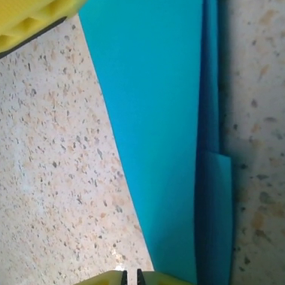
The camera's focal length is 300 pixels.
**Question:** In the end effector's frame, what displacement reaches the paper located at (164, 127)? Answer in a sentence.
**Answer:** It's 0.9 cm right, 4.8 cm up and 1.0 cm forward.

